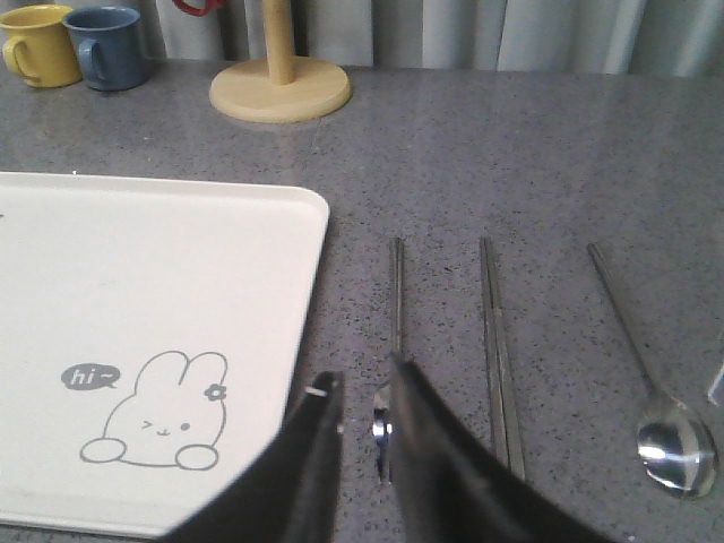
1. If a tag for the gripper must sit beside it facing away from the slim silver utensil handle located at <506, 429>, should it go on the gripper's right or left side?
left
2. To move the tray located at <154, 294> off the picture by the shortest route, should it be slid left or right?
left
